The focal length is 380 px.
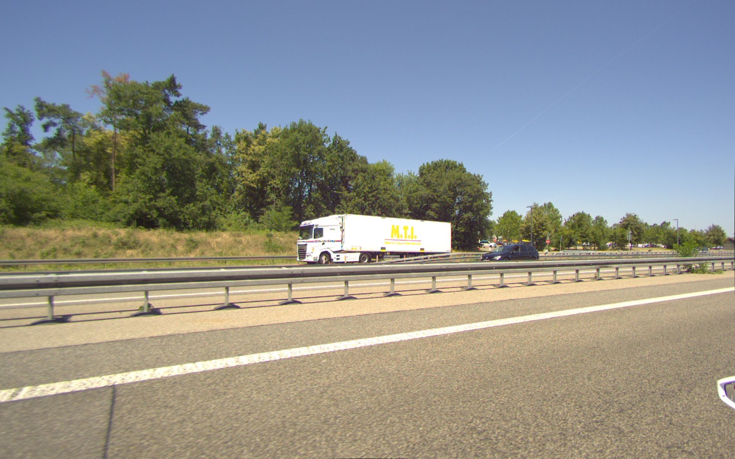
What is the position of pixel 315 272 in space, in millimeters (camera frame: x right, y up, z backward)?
(-1178, -832, -8129)

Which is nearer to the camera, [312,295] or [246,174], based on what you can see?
[312,295]

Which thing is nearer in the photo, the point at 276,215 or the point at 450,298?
the point at 450,298

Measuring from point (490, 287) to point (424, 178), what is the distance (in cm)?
5589

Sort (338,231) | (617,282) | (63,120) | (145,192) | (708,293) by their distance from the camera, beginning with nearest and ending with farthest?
(708,293) → (617,282) → (338,231) → (145,192) → (63,120)

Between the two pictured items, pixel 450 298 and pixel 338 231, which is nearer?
pixel 450 298

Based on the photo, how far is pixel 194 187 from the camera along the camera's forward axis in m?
42.9

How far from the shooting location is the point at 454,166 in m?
64.4

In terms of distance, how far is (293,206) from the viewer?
4873cm

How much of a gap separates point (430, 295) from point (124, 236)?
1207 inches

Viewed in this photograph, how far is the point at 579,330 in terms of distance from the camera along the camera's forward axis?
5.85 meters

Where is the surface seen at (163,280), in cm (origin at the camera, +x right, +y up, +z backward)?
(-365, -83, -665)

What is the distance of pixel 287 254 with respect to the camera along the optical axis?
1319 inches

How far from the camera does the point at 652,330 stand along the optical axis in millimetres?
5942

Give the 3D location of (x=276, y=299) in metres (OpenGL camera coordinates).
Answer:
(-1.98, -1.35, -7.92)

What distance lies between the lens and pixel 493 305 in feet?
25.0

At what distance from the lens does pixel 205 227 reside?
4441 cm

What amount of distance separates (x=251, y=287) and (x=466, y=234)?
52.5 m

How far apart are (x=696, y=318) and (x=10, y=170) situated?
51.8m

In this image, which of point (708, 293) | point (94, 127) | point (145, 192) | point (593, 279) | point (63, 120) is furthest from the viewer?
point (94, 127)

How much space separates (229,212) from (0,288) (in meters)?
45.3

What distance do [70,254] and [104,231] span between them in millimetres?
4709

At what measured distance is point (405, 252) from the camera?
36.2 meters
